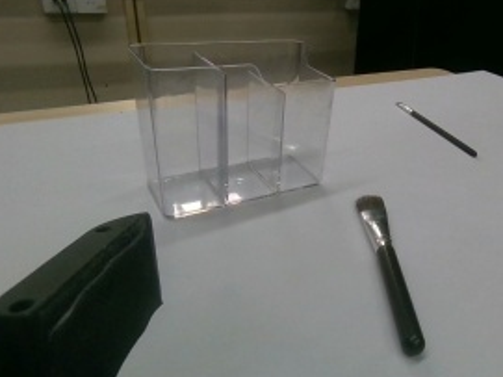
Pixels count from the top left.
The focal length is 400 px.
Q: I need to know which of the brush at (x=372, y=210) and the organizer is farther from the camera. Tell me briefly.
A: Looks like the brush.
Q: Estimate the organizer's real width, not how big it looks in the image. Tell me briefly.
A: Close to 129 mm.
Q: Can you estimate how far the organizer at (x=234, y=97) is from the brush at (x=372, y=210)? Tell me briefly.
A: Somewhere around 125 mm.
